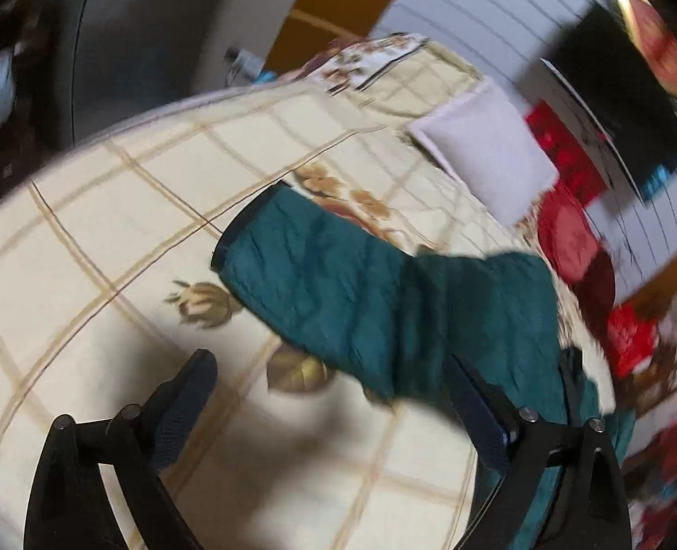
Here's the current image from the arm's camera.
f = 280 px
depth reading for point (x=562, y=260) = 88.8 cm.
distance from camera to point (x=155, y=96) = 75.5 cm.
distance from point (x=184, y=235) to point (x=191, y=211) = 2.6 cm.
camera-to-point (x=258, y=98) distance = 34.0 cm.
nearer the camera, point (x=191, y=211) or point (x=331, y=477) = Point (x=331, y=477).
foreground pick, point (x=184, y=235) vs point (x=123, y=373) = Point (x=123, y=373).
